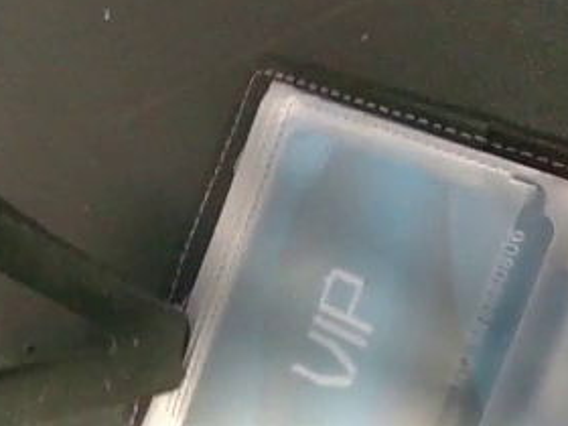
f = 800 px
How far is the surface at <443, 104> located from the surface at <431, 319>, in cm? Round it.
Straight line: 4 centimetres.
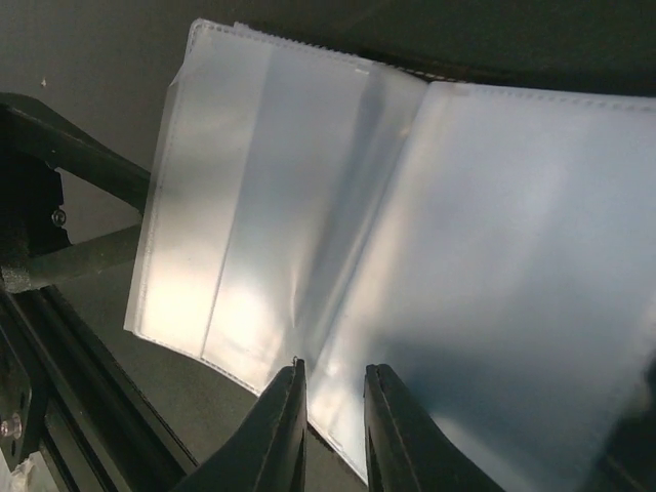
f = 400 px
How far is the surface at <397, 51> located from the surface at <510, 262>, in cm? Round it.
Straight line: 6 centimetres.
